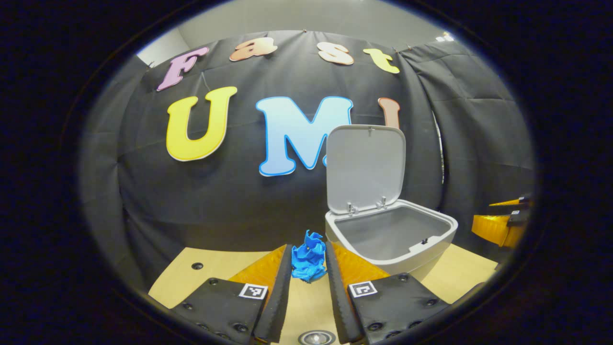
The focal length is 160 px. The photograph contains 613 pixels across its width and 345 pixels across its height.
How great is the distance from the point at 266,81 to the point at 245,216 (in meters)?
0.568

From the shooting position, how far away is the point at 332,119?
509 mm

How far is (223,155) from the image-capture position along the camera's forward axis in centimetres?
45.0

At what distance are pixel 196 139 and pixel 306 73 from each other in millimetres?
516

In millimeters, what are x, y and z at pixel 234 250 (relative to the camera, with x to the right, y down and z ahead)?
(-274, 320, 475)

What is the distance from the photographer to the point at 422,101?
0.565 metres

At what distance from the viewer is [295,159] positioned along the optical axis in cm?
49.9

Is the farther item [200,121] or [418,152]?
[418,152]

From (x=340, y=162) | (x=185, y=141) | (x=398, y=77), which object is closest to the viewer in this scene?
(x=340, y=162)

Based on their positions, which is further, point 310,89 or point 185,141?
point 310,89

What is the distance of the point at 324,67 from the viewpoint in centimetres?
50.8

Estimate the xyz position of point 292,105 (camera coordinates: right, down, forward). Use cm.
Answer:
(-4.9, -28.4, 48.6)

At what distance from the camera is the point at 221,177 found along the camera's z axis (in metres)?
0.450

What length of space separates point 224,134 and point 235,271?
59.3 cm

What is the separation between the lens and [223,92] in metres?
0.436

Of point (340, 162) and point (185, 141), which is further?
point (185, 141)

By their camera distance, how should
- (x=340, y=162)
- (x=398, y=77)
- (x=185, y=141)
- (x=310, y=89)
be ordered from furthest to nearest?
(x=398, y=77) > (x=310, y=89) > (x=185, y=141) > (x=340, y=162)

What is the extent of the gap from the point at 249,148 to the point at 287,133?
13.5cm

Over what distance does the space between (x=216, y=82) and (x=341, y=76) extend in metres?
0.527

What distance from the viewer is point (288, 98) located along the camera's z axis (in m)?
0.483

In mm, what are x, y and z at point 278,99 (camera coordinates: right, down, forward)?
(-101, -308, 477)

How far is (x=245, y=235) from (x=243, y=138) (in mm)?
380

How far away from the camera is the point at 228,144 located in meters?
0.452
